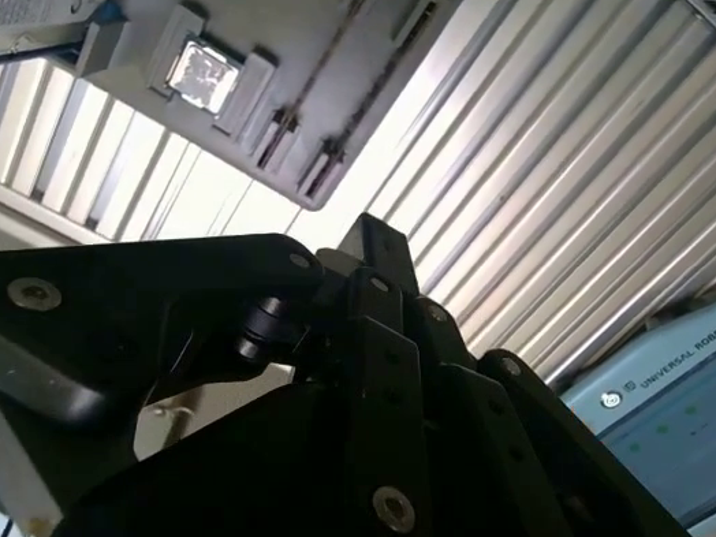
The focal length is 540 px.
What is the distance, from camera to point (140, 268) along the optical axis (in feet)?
0.29

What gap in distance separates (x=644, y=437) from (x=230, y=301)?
454mm

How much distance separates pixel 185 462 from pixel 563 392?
0.45m

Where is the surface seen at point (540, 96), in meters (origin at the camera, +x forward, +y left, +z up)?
(0.342, -0.116, 0.109)

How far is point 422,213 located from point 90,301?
0.32 meters

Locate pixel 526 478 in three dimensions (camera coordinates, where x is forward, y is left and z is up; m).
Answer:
(0.077, -0.024, -0.030)

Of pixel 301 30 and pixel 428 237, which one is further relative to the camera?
pixel 428 237

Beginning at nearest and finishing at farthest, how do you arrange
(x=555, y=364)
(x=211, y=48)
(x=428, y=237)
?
(x=211, y=48)
(x=428, y=237)
(x=555, y=364)

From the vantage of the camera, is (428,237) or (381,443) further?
(428,237)

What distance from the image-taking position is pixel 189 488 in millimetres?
63

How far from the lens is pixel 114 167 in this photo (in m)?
0.36

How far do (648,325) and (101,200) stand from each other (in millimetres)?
415

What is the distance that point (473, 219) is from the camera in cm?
38.4

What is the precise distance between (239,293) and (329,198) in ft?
0.91

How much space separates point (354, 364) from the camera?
85 millimetres

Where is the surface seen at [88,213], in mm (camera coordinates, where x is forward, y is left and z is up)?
(382, 192, 39)

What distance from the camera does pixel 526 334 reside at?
432 mm

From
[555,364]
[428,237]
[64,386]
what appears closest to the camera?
[64,386]

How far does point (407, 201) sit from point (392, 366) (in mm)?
296

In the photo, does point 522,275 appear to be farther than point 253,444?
Yes

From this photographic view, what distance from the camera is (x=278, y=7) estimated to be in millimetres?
309

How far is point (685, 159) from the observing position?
14.25 inches

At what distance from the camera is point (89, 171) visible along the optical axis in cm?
36.6
